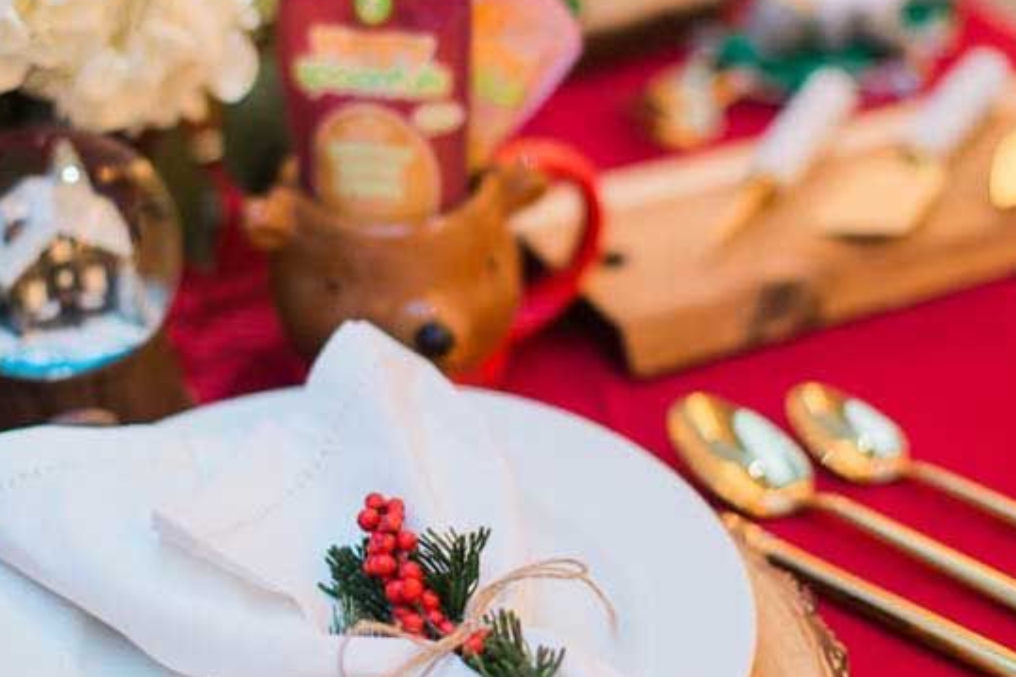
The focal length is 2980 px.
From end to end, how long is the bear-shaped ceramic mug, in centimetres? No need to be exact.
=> 13 cm
